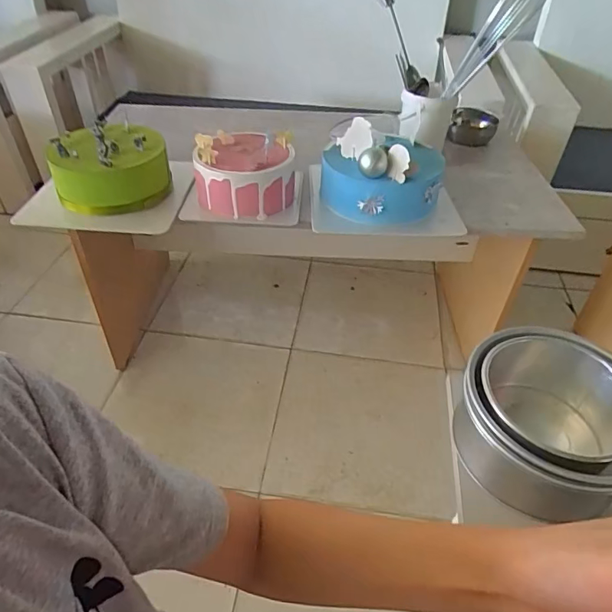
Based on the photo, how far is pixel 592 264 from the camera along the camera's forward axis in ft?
4.72

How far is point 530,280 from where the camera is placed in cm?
151.7

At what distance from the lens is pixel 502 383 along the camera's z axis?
0.57 metres

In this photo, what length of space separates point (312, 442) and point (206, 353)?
37.3 centimetres

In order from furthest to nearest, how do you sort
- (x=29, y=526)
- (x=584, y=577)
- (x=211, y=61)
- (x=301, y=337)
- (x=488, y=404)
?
(x=211, y=61) > (x=301, y=337) > (x=488, y=404) > (x=29, y=526) > (x=584, y=577)

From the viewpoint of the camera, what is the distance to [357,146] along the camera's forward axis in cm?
82.6

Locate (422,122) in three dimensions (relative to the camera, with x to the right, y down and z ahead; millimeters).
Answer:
(239, -379, 966)

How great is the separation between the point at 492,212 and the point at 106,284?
0.93 m

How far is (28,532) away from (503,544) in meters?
0.21

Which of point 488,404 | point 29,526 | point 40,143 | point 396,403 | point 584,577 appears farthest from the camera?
point 40,143

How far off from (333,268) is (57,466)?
1.30 m

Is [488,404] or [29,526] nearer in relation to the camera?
[29,526]

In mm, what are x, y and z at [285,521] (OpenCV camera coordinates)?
(-14, 151, 328)

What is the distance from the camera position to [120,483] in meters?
0.26

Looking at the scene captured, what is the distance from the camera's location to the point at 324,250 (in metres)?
1.07

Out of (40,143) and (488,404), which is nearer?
(488,404)

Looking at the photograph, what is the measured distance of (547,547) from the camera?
0.657 ft

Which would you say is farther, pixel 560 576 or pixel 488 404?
pixel 488 404

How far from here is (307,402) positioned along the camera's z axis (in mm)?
1133

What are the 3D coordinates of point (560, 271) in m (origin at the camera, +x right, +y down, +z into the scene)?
(0.807, -0.108, 1.487)

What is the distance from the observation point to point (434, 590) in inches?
9.63

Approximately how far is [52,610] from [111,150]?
74.2 cm

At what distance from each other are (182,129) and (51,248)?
0.65m
